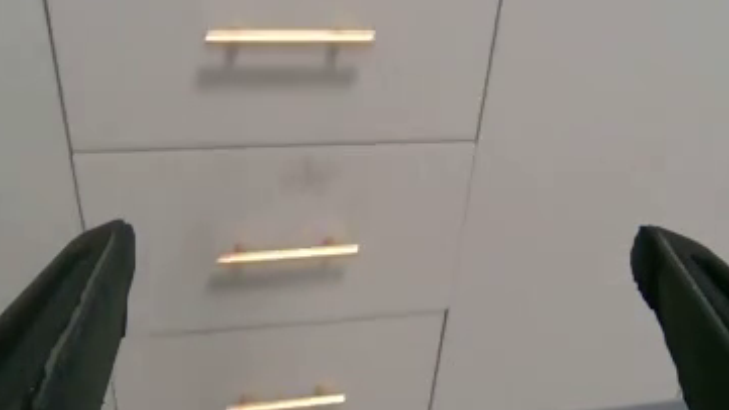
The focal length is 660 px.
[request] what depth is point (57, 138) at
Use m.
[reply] Maybe 0.60 m.
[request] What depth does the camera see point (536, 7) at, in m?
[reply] Roughly 0.66 m.
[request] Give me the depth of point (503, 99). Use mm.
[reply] About 702 mm from the camera.
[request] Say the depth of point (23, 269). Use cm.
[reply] Somewhere near 67 cm.
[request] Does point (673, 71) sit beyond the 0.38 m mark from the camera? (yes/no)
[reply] yes
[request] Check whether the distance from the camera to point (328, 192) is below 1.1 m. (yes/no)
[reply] yes
